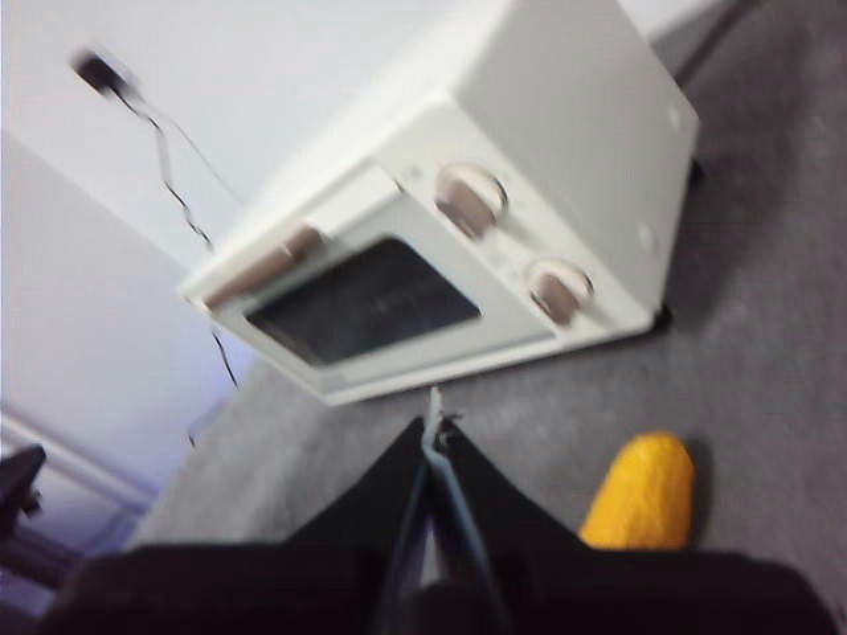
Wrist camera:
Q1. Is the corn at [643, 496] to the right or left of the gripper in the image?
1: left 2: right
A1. 2

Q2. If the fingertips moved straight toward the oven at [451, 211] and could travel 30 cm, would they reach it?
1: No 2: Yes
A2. 2

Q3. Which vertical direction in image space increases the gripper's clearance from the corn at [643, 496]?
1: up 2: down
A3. 1

